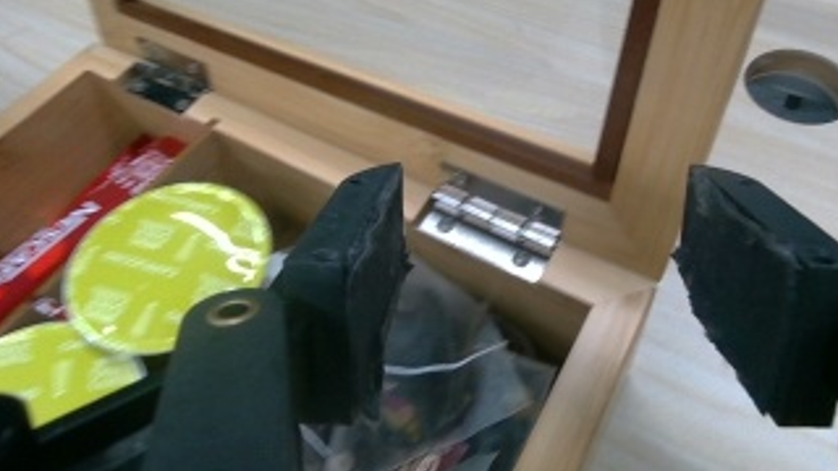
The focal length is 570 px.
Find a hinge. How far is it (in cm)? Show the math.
Location: (485, 218)
Opposite edges: (433, 194), (554, 251)
Apparent span = √((554 - 433)² + (251 - 194)²) = 134 px
Actual span ≈ 3.8 cm
Distance = focal length · actual span / apparent span = 570 · 3.8 / 134 = 16.2 cm
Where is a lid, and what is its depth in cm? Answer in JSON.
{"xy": [538, 43], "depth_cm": 30.7}
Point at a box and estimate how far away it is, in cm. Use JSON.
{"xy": [299, 119], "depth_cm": 18.4}
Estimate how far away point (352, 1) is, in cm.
34.4
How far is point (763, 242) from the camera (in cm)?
7.3
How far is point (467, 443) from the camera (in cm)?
14.2
